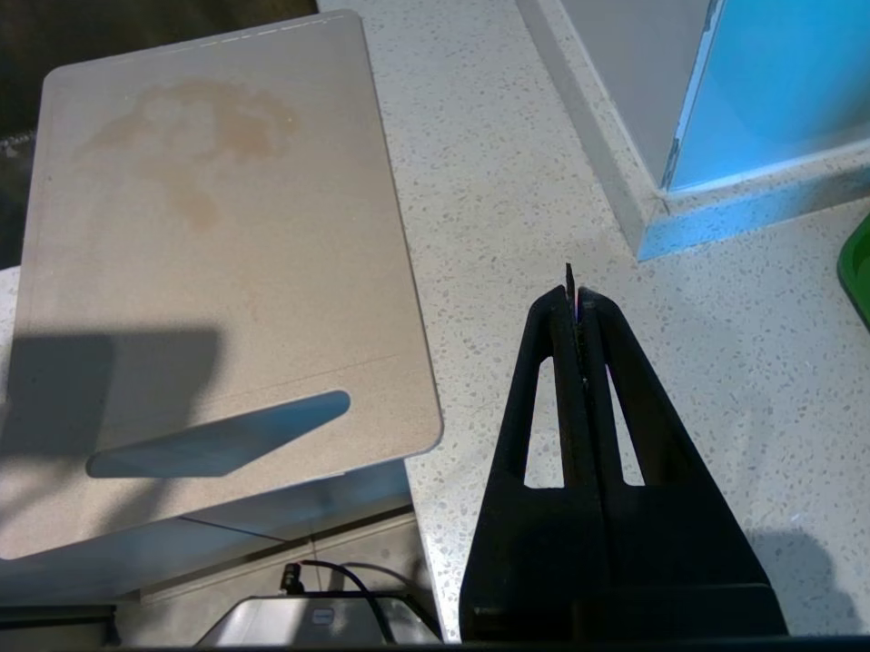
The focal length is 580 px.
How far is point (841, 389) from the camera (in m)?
0.340
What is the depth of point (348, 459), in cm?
33.3
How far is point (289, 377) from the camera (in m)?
0.354
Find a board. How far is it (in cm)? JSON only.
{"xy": [210, 271], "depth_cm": 38.5}
